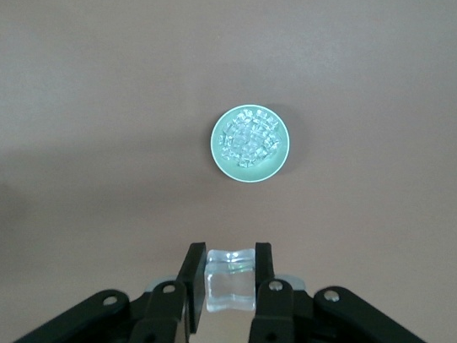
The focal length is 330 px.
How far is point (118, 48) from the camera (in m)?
0.585
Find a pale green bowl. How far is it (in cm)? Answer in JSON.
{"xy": [261, 171], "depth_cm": 58.3}
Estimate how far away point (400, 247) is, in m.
0.648
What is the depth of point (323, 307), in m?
0.104
